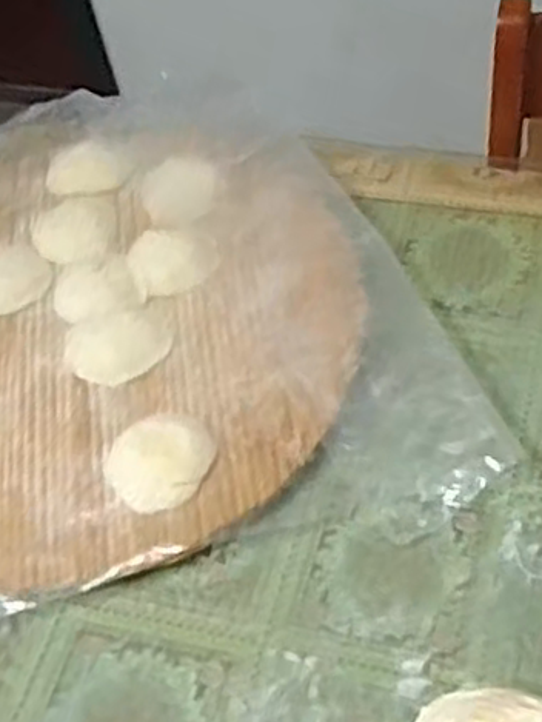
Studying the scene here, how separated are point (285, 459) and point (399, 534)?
87 mm

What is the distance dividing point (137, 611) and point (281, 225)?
0.30 m

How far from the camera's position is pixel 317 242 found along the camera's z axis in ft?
2.50

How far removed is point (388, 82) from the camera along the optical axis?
5.261 feet

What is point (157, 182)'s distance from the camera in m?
0.83

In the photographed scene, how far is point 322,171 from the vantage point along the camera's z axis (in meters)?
0.81

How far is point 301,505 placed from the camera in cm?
66.3

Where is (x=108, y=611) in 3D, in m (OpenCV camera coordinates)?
(-0.097, 0.152, 0.648)

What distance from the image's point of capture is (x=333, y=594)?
2.070ft

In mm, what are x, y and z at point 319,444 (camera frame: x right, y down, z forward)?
(32, 53, 674)

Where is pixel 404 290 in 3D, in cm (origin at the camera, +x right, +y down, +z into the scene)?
(9.6, -5.1, 73.3)

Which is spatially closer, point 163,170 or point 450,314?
point 450,314

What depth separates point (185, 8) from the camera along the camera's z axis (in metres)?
1.56

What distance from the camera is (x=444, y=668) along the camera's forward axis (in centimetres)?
59.2

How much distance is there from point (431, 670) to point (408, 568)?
63mm

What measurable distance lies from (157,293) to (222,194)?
0.344ft

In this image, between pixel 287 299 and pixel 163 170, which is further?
pixel 163 170

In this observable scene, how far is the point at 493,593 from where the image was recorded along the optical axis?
0.61m

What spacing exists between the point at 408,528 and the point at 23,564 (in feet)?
0.78

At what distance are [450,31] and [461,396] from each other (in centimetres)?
103.7
